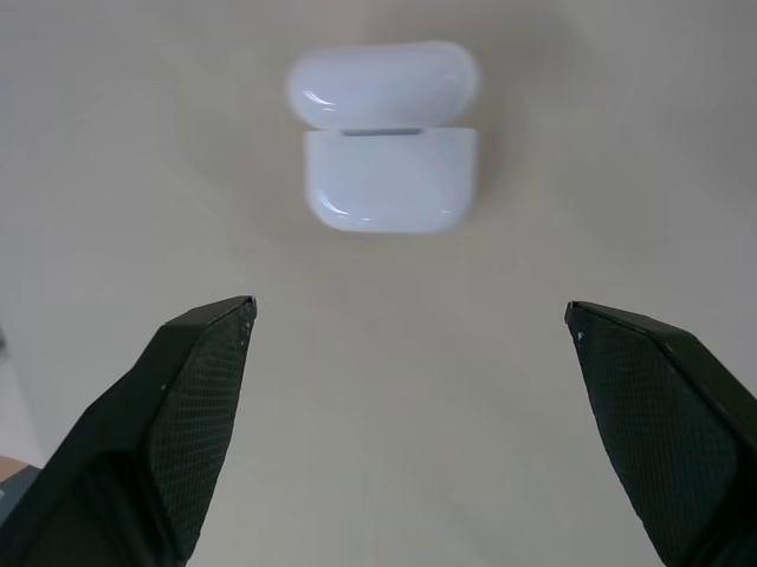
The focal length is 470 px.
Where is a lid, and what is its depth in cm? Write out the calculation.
Pixel: (403, 85)
Opposite edges: (288, 91), (477, 82)
Size in the image = √((477 - 288)² + (91 - 82)²) = 189 px
Actual size ≈ 4.7 cm
Distance = focal length · actual size / size in the image = 470 · 4.7 / 189 = 11.7 cm
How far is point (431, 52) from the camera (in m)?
0.109
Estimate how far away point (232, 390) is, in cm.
8.6
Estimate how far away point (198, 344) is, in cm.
7.1
